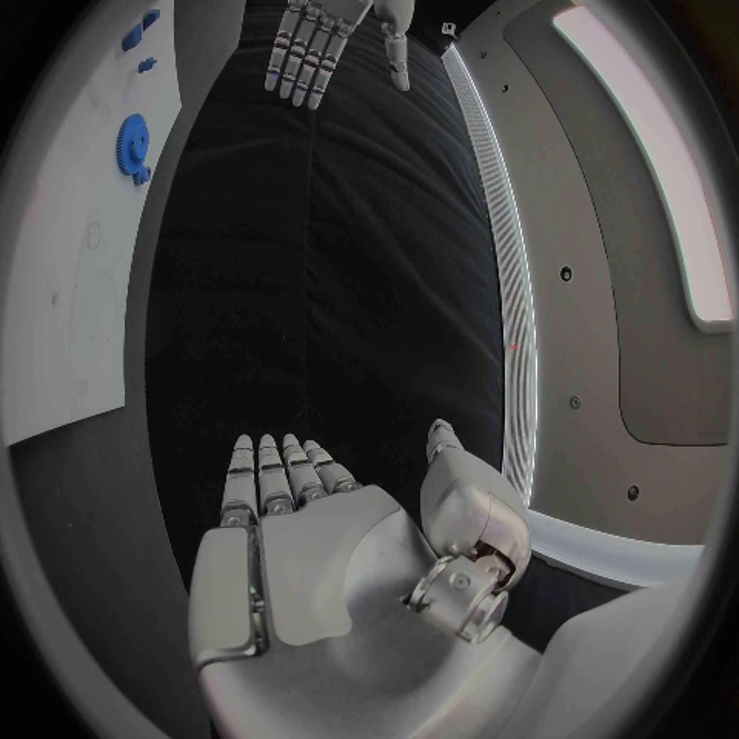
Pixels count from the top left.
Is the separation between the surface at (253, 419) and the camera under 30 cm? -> No
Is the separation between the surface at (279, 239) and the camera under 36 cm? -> No
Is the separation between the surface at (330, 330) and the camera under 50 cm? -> No
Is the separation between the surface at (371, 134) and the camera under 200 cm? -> Yes
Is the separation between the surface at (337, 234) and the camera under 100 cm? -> Yes
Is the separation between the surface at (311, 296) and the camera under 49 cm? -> No
